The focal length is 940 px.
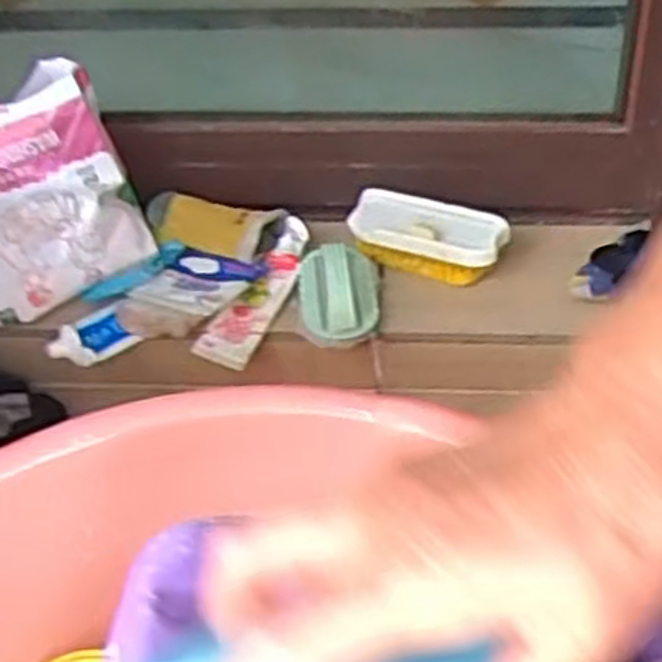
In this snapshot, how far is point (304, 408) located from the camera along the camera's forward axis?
555mm

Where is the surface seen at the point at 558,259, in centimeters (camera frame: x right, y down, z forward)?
(19.4, -6.0, 80.1)

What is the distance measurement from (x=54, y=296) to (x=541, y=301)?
0.400 meters

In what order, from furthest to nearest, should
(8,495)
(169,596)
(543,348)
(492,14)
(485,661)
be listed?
(492,14) → (543,348) → (8,495) → (169,596) → (485,661)

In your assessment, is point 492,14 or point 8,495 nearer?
point 8,495

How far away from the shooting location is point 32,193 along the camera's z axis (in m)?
0.794

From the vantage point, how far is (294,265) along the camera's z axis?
0.814 m

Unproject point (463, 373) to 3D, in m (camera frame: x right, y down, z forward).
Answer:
(0.111, 0.035, 0.784)

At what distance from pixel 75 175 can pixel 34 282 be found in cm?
9.4

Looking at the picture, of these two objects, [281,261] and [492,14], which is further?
[492,14]

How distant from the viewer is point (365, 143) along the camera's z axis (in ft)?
2.755

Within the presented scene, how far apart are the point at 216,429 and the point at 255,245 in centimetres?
27.9

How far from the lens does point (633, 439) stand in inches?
9.23

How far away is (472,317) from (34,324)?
0.364 m

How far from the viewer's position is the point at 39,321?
815 mm

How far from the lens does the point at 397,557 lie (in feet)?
0.748

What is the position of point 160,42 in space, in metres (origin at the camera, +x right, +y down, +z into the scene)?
(-0.193, -0.327, 1.159)

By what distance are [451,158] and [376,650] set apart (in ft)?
2.174

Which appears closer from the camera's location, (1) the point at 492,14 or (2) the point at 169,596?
(2) the point at 169,596

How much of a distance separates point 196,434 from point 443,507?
354 millimetres

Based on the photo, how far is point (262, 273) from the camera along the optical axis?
80.5 cm

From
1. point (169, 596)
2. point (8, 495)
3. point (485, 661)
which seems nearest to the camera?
point (485, 661)

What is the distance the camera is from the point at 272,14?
3.835ft
